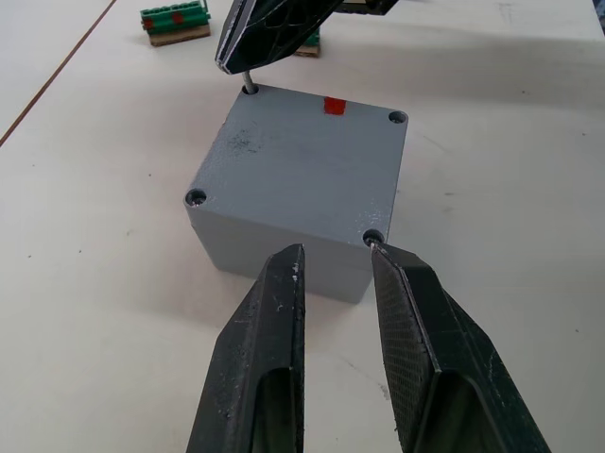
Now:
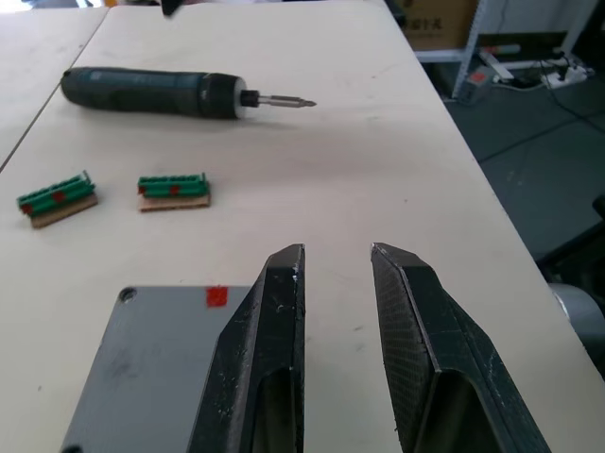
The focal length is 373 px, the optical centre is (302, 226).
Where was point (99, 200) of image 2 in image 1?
[211, 32]
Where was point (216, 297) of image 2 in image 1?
[333, 107]
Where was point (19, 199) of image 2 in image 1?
[142, 12]
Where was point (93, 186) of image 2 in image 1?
[208, 16]
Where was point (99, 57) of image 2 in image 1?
out of view
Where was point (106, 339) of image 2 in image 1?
[228, 119]
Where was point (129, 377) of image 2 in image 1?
[247, 151]
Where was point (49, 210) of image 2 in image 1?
[167, 31]
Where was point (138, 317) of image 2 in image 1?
[258, 108]
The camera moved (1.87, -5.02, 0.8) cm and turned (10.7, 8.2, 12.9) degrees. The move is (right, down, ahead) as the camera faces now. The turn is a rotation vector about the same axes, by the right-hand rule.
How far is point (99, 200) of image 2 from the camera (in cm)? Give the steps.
Same point in image 1: (211, 32)
Lens distortion: small
Corrected for the turn = (211, 32) rotated by (-10.7, -8.2, -12.9) degrees = (128, 135)
Disparity in y = 135 − 200 = -65 px
Pixels from centre = 135 − 226 = -91 px
Depth = (focal length × move down − pixels from centre × move ahead) / disparity = (373 × (-5.02) − (-91) × 0.8) / (-65) = (-1872.46 − (-72.8)) / (-65) = -1799.66 / (-65) = 27.7 cm
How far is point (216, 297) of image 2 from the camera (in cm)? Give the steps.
Same point in image 1: (333, 107)
Lens distortion: small
Corrected for the turn = (333, 107) rotated by (-10.7, -8.2, -12.9) degrees = (261, 182)
Disparity in y = 182 − 297 = -115 px
Pixels from centre = 182 − 226 = -44 px
Depth = (focal length × move down − pixels from centre × move ahead) / disparity = (373 × (-5.02) − (-44) × 0.8) / (-115) = (-1872.46 − (-35.2)) / (-115) = -1837.26 / (-115) = 16.0 cm
